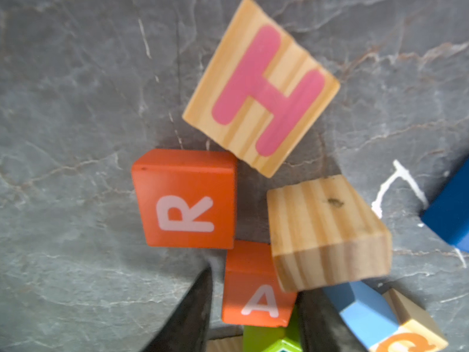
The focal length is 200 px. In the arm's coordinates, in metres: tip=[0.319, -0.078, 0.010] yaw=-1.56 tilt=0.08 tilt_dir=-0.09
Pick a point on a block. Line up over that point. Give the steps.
Block: pixel (259, 305)
Where the gripper would land: (254, 282)
Offset right in the picture ≈ 0.002 m
Offset up in the picture ≈ 0.005 m (measured in the arm's xy plane; from this camera angle, the point appears below the landing spot)
Picture right, in the arm's axes = (cos(yaw), sin(yaw)) = (cos(-1.56), sin(-1.56)) = (0.011, -1.000)
Picture up, in the arm's axes = (-sin(yaw), cos(yaw)) = (1.000, 0.011)
Move = offset right · picture right + offset up · picture up = 0.002 · (0.011, -1.000) + 0.005 · (1.000, 0.011) = (0.005, -0.002) m
Goal = tip + move = (0.319, -0.078) + (0.005, -0.002) = (0.324, -0.080) m
Distance to move = √(0.005² + (-0.002)²) = 0.005 m
Lined up to begin with (within 0.02 m)? 0.005 < 0.02, so yes
